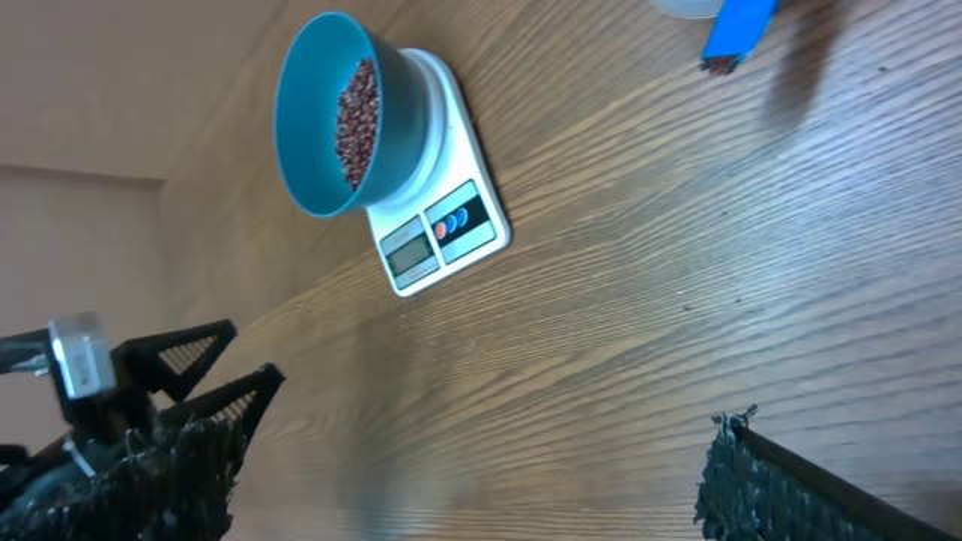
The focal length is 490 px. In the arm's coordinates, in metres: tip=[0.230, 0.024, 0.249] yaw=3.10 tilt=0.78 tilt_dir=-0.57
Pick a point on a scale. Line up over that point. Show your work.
Scale: pixel (439, 224)
Spot straight below the gripper: (757, 305)
Offset right in the picture ≈ -0.253 m
Offset up in the picture ≈ 0.050 m
Picture right, in the arm's axes = (cos(yaw), sin(yaw)) = (cos(3.10), sin(3.10)) = (-0.999, 0.042)
Picture up, in the arm's axes = (-sin(yaw), cos(yaw)) = (-0.042, -0.999)
Move = offset right × picture right + offset up × picture up = -0.253 × (-0.999, 0.042) + 0.050 × (-0.042, -0.999) = (0.251, -0.061) m
Target = tip + move = (0.230, 0.024) + (0.251, -0.061) = (0.481, -0.037) m
Length of the move = √(0.251² + (-0.061)²) = 0.258 m
Lined up before moving (within 0.02 m)? 0.258 ≥ 0.02, so no
